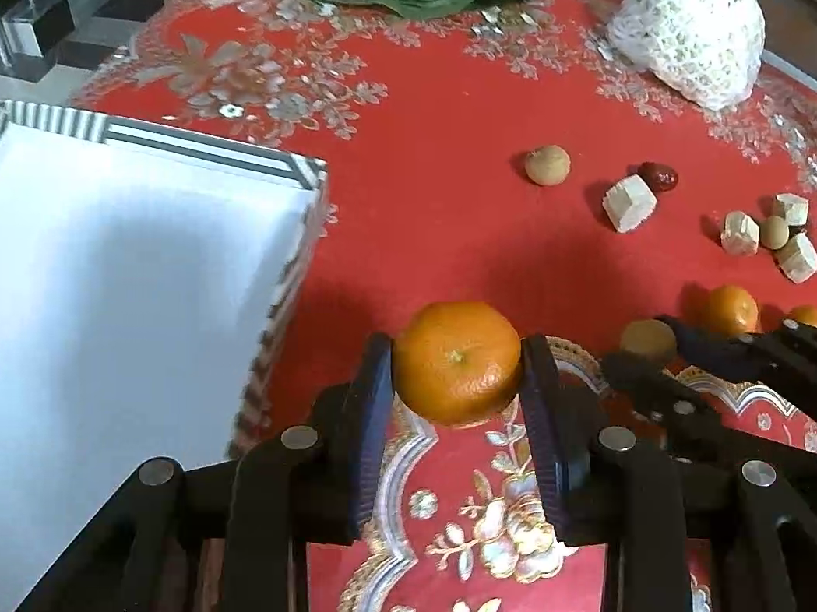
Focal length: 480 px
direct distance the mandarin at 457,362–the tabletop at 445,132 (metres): 0.20
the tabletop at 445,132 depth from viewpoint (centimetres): 28
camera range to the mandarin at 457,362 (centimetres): 11
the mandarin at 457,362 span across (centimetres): 3
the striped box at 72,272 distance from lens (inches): 7
